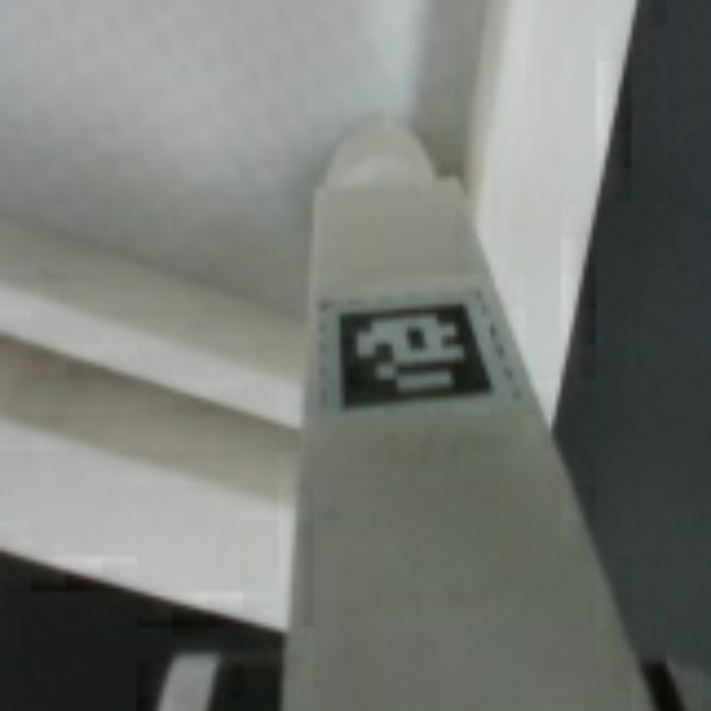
[request] Estimate the camera's range to the surface at column 37, row 218. Measure in millimeters.
[reply] 185 mm
[request] depth of the surface at column 395, row 6
Measure in millimeters.
[reply] 175 mm
[request] From the surface at column 448, row 64, how far is the surface at column 646, row 452 (millimeters)?
[reply] 89 mm
